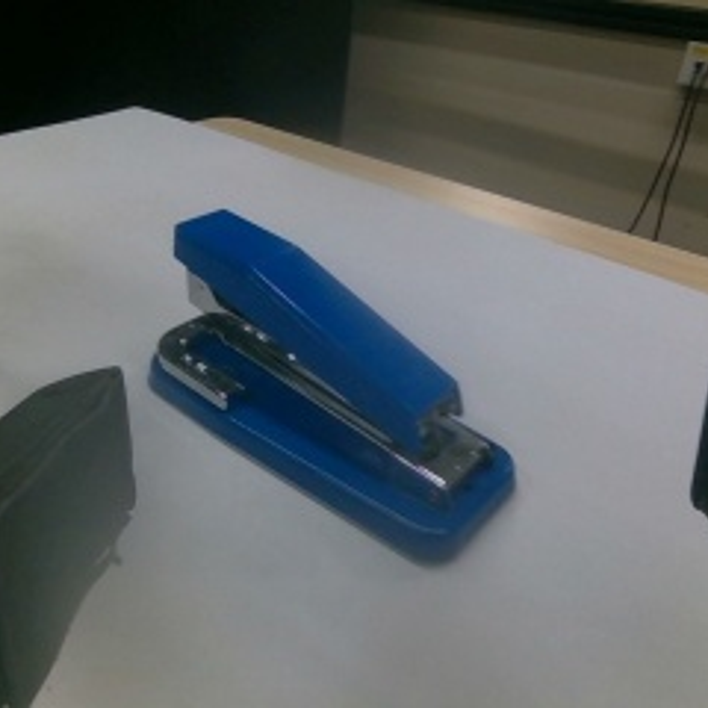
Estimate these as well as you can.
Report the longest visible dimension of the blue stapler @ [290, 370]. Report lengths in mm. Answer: 128mm
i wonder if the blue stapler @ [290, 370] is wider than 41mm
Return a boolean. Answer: true
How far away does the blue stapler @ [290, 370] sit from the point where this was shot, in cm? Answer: 20.7cm
